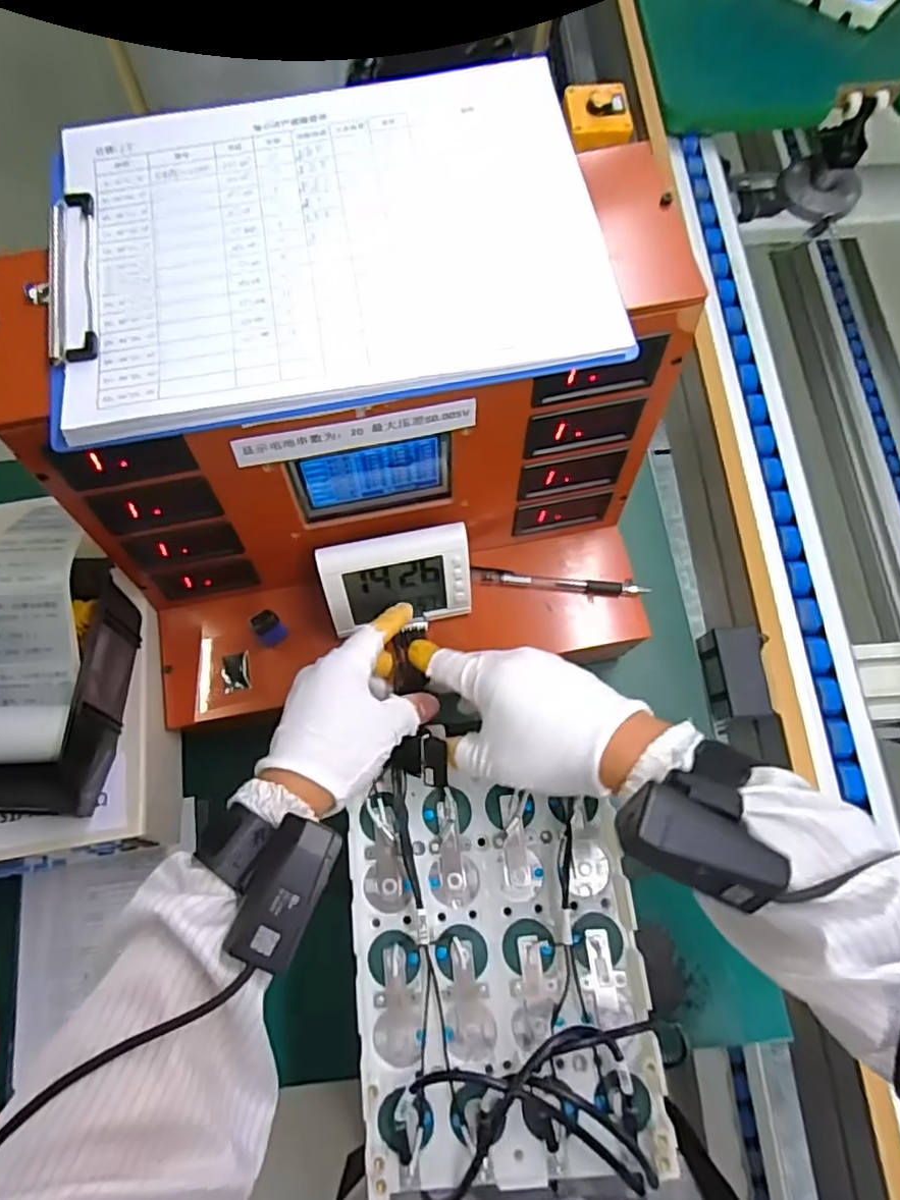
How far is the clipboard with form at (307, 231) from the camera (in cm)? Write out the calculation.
Edge pixels: (49, 293), (597, 212)
Actual span ≈ 31.9 cm
Span in pixels = sqrt((597 - 49)^2 + (293 - 212)^2) = 554 px
Focal length ≈ 640 px
Depth = focal length * actual span / span in pixels = 640 * 31.9 / 554 = 36.9 cm
